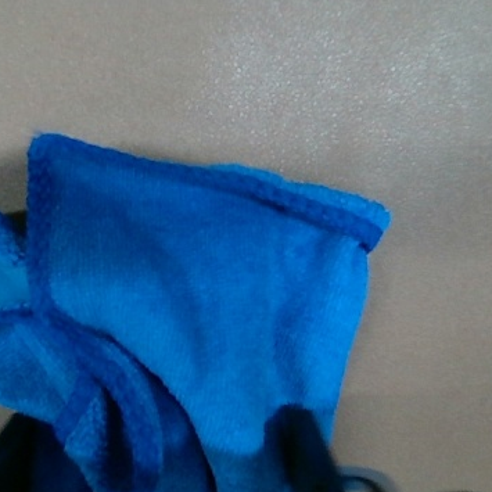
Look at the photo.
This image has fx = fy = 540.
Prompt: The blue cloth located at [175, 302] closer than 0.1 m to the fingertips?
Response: Yes

